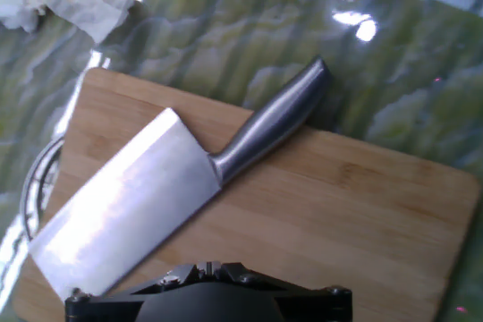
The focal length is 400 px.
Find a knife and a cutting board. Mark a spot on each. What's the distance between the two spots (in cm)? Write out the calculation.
Knife: at (158, 180), depth ≈ 34.1 cm
Cutting board: at (343, 214), depth ≈ 31.9 cm
Difference in the image plane ≈ 15.1 cm
Depth difference = 34.1 - 31.9 = 2.2 cm
Total distance = sqrt(difference in the image plane^2 + depth difference^2) = sqrt(15.1^2 + 2.2^2) = 15.3 cm
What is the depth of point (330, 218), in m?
0.320
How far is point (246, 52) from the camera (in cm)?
35.0
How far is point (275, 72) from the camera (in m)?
0.345
